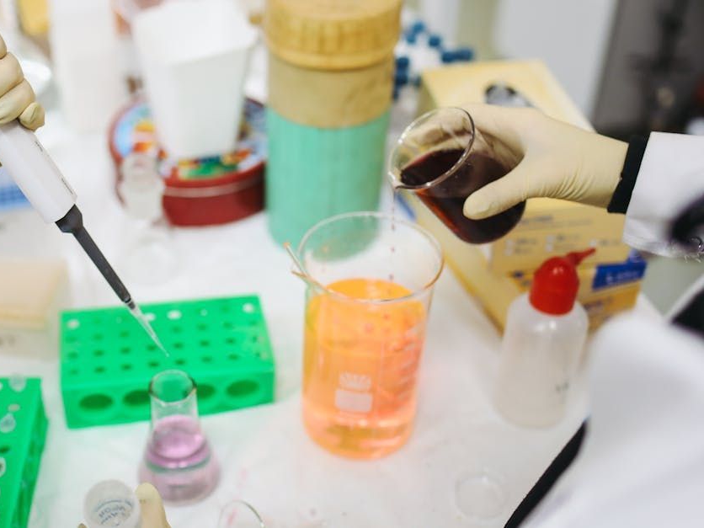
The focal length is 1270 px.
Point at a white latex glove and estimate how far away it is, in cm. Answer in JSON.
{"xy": [546, 161], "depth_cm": 84.1}
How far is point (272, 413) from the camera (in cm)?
92.6
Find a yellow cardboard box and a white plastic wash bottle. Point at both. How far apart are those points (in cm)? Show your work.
Yellow cardboard box: at (539, 212), depth ≈ 93.3 cm
White plastic wash bottle: at (542, 345), depth ≈ 88.9 cm
Difference across the image ≈ 9.5 cm
Depth difference = 93.3 - 88.9 = 4.4 cm
Straight-line distance = √(difference across the image² + depth difference²) = √(9.5² + 4.4²) = 10.5 cm
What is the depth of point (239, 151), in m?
1.13
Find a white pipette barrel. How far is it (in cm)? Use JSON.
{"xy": [26, 167], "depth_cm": 81.9}
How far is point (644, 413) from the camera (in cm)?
61.6
